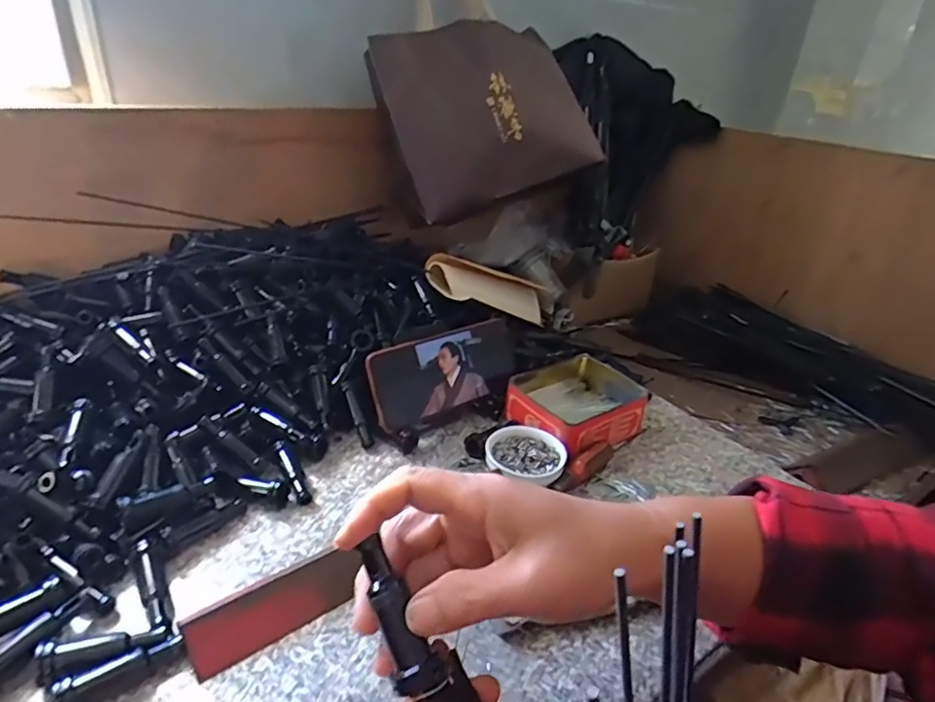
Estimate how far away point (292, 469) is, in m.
0.482
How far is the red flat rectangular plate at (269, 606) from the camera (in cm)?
36.8
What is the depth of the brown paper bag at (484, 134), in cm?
71.5
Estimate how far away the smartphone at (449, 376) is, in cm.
57.5
